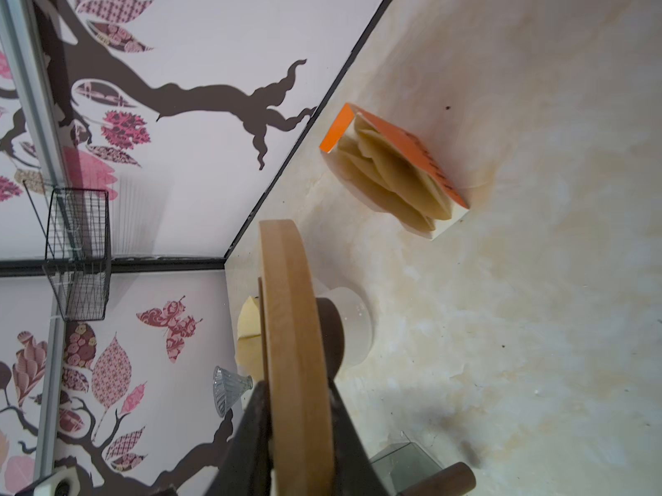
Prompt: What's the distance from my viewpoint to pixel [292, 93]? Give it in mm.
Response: 500 mm.

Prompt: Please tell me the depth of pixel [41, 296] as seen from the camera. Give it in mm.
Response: 646 mm.

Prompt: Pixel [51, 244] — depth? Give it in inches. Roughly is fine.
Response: 23 in.

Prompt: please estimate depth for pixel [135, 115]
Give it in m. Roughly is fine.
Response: 0.44 m.

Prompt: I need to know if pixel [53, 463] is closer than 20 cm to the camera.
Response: No.

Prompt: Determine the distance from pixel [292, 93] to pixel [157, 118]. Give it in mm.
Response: 249 mm.

